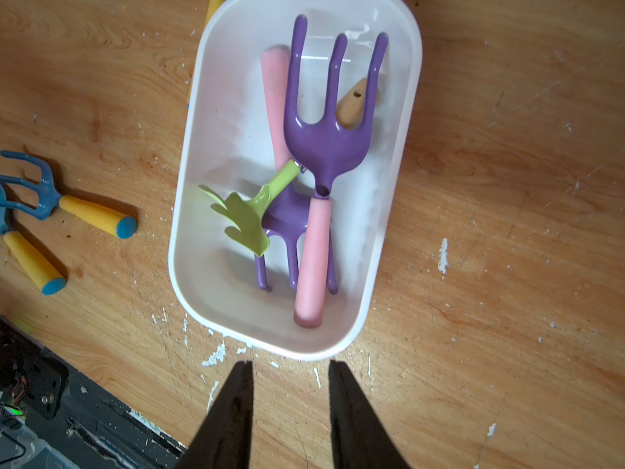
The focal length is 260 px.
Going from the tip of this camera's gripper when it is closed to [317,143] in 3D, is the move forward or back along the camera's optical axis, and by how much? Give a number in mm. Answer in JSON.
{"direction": "forward", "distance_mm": 108}

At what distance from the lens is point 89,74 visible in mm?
303

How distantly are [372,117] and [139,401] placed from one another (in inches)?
15.39

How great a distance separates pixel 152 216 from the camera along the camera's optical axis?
0.962 feet

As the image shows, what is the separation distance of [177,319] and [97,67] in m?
0.299

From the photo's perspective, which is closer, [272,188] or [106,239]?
[272,188]

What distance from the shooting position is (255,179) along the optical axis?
0.260 metres

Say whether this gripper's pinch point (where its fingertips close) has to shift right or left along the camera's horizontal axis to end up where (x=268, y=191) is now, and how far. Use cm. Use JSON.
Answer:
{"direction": "left", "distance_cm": 3.3}

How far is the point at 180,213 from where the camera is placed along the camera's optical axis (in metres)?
0.211

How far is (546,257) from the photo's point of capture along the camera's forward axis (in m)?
0.218

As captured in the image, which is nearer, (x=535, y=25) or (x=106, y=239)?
(x=535, y=25)

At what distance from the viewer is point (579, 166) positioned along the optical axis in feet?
0.693

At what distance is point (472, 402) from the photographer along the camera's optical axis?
23.4 centimetres

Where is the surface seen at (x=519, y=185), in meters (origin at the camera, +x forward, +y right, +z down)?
(0.219, 0.165, -0.037)

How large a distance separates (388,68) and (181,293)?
24.6cm

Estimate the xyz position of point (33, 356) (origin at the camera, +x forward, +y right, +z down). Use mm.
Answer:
(334, -378, 154)

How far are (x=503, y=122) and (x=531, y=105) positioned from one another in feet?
0.069

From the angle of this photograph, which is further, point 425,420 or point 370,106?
point 425,420

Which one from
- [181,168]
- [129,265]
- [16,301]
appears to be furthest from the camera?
[16,301]

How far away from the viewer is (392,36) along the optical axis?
0.634 feet

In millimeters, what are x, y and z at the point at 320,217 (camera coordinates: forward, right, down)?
(211, 6, -13)

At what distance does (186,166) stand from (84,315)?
26.8 cm

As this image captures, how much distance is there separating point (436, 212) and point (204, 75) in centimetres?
22.0

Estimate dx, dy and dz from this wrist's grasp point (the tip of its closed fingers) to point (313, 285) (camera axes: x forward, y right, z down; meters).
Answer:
(0.122, 0.005, -0.010)

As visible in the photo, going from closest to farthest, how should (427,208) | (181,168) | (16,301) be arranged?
(181,168), (427,208), (16,301)

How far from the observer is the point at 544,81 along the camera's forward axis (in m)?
0.213

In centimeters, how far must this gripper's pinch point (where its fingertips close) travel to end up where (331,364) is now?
1.3
